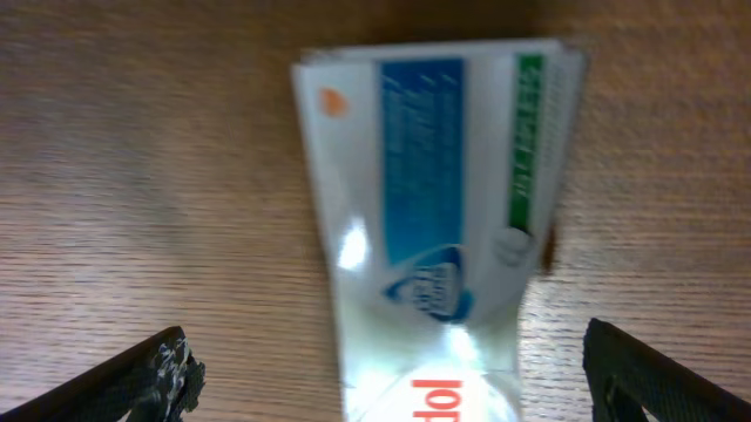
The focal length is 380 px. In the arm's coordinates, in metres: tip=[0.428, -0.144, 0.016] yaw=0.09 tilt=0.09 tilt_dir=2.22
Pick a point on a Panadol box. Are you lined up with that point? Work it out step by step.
Panadol box: at (437, 121)
Spot straight below the gripper: (371, 349)
Error right in the picture ≈ 0.011 m
Error up in the picture ≈ 0.058 m
Picture right, in the arm's axes = (cos(yaw), sin(yaw)) = (cos(0.09), sin(0.09)) = (0.996, 0.090)
Picture up, in the arm's axes = (-sin(yaw), cos(yaw)) = (-0.090, 0.996)
Move = error right · picture right + error up · picture up = 0.011 · (0.996, 0.090) + 0.058 · (-0.090, 0.996) = (0.006, 0.059) m
New position = tip + move = (0.428, -0.144) + (0.006, 0.059) = (0.434, -0.085) m
Distance to move = √(0.006² + 0.059²) = 0.059 m
Lined up (within 0.02 m)? 0.059 ≥ 0.02, so no
